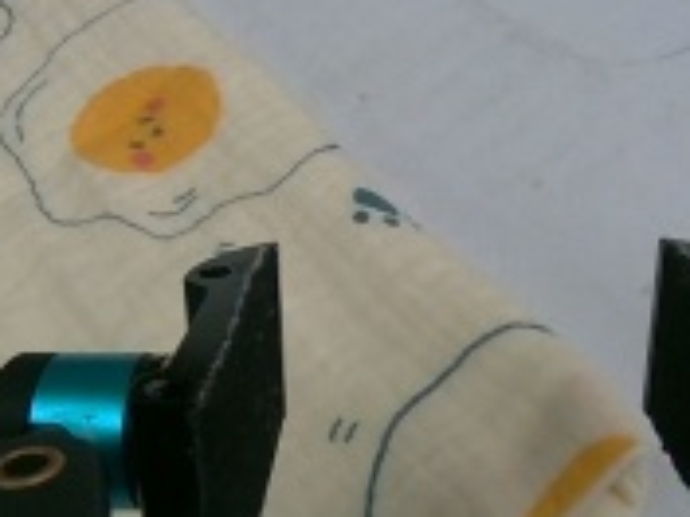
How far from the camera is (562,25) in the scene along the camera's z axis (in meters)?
0.214

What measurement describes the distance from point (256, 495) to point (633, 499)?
8.0 centimetres

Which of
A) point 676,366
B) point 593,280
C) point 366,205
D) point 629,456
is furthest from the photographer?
point 366,205

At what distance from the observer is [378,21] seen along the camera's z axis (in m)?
0.226

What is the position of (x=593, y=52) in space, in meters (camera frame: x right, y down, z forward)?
(0.061, -0.050, 0.206)

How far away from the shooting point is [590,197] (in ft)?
0.591

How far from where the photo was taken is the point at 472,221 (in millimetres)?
182

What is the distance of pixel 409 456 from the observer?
0.499 feet

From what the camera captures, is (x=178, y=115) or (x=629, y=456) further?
(x=178, y=115)

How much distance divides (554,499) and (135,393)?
0.302ft

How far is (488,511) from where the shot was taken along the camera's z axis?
0.472 feet

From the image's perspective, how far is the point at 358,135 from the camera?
20.3cm

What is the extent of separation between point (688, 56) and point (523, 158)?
50 mm

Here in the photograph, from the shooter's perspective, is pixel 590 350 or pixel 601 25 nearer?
pixel 590 350

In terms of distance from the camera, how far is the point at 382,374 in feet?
0.536

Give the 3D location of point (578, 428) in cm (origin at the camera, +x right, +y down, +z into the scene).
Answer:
(4.2, 3.0, 14.9)

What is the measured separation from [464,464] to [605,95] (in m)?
0.096

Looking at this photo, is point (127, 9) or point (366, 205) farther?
point (127, 9)

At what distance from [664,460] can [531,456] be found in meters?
0.023

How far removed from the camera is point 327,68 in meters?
0.218

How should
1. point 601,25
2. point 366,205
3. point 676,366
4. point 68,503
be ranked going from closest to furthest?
point 68,503
point 676,366
point 366,205
point 601,25

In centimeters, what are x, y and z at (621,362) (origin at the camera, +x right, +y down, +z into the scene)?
(5.2, 1.9, 15.6)

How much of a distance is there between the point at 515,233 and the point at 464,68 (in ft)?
0.173
